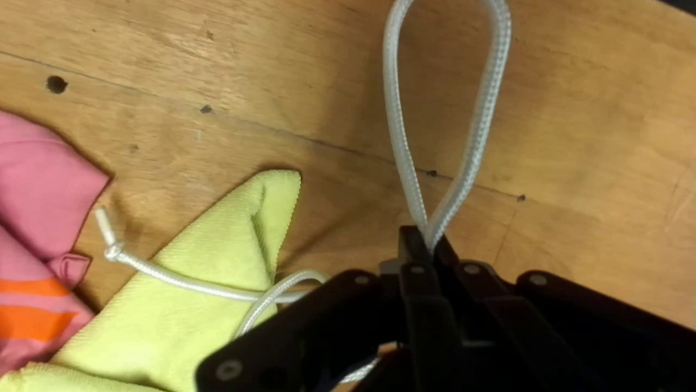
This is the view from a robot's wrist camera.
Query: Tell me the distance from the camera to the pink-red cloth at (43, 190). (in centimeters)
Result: About 21.7cm.
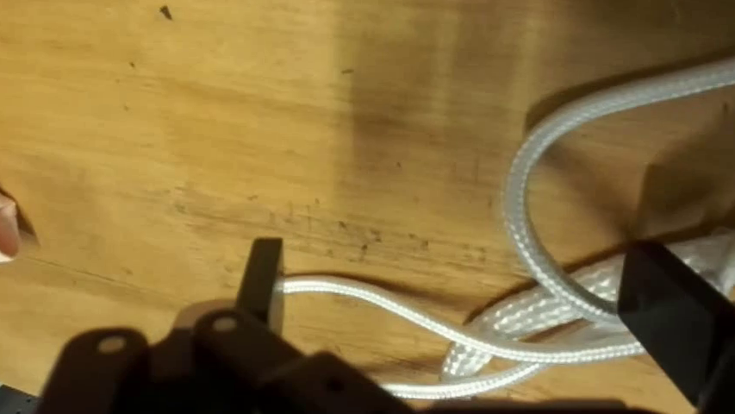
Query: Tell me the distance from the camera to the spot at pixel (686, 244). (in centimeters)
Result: About 18.1cm.
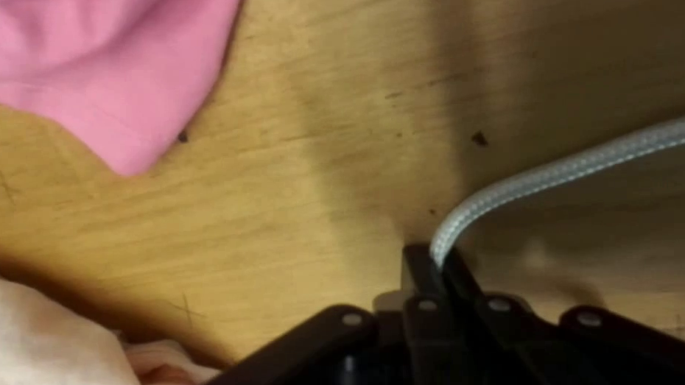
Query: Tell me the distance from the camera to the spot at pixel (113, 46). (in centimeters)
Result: About 13.7cm.
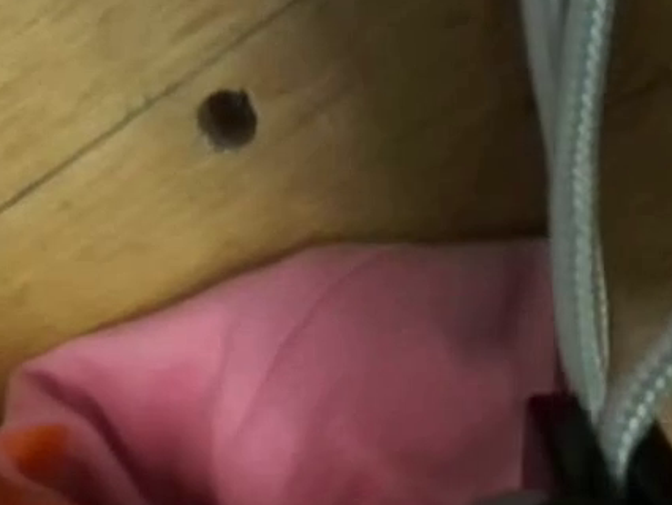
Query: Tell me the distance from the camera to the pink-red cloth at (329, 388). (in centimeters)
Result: About 18.3cm.
